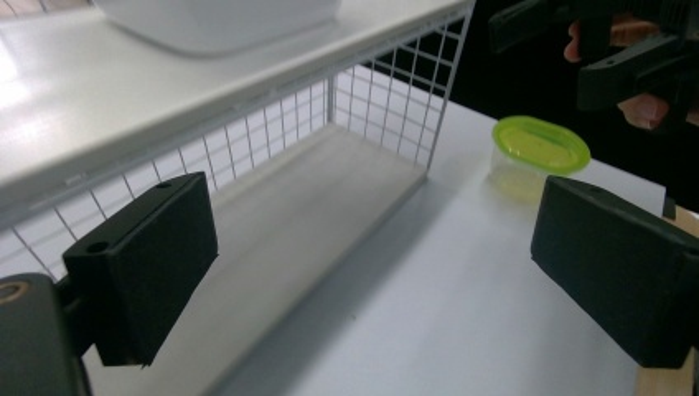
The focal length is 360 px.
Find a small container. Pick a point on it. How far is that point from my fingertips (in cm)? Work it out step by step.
Where the fingertips would meet: pixel (381, 204), depth ≈ 11.2 cm
Small container: pixel (539, 150), depth ≈ 40.6 cm
Ahead = object depth - fingertip depth = 40.6 - 11.2 = 29.4 cm
Right of the fingertips ≈ 20.7 cm
Down from the fingertips ≈ -5.6 cm
Distance = sqrt(ahead^2 + right^2 + down^2) = sqrt(29.4^2 + 20.7^2 + (-5.6)^2) = 36.4 cm
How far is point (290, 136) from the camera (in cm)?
47.6
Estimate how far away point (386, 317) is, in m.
0.298
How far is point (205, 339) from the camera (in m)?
0.259
